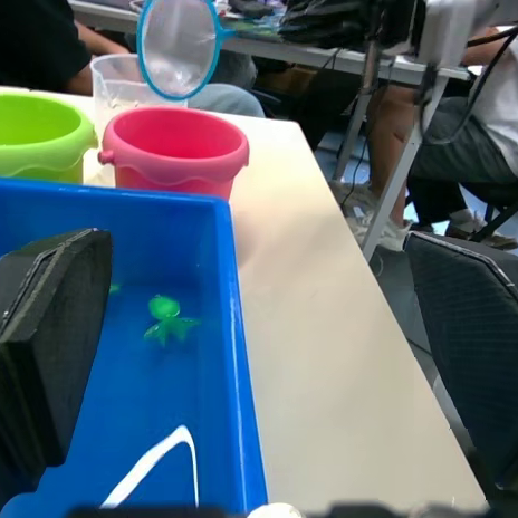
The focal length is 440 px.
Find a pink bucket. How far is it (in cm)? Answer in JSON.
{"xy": [174, 145], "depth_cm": 39.5}
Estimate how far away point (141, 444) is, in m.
0.220
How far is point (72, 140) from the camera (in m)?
0.317
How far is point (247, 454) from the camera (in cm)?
16.7
